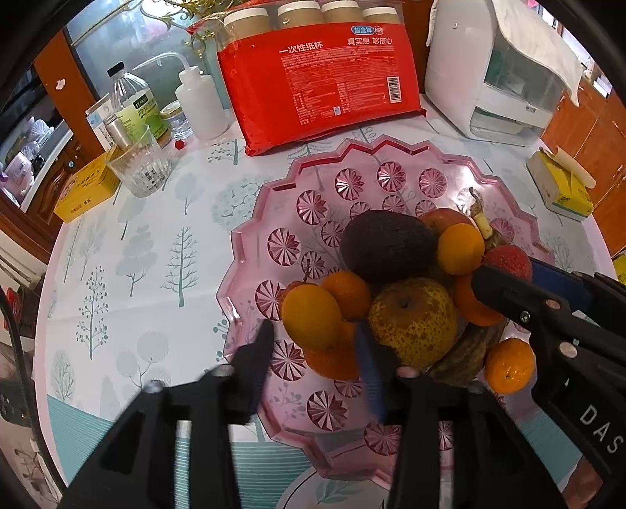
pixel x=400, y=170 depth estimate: 208 mm
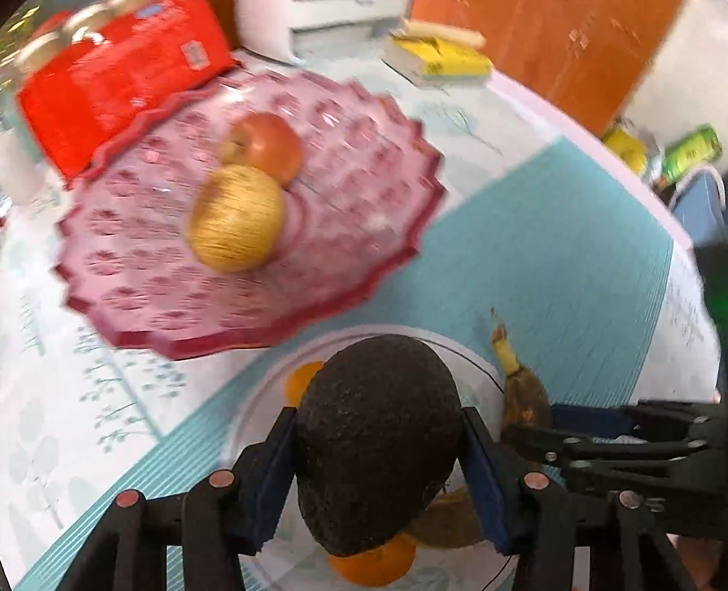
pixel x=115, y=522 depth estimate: 48 mm
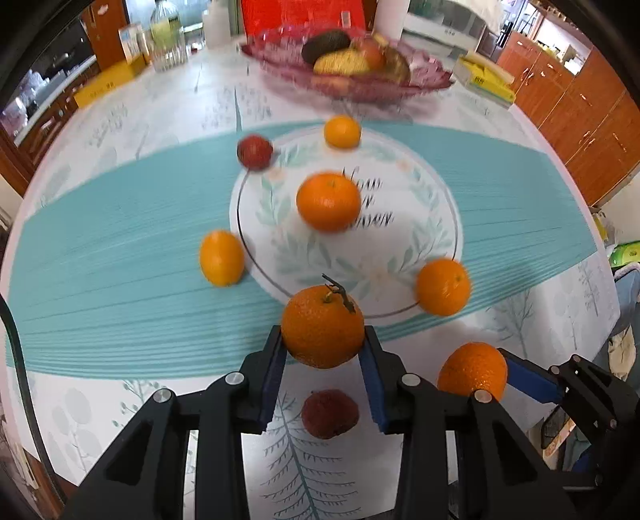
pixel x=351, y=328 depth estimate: 103 mm
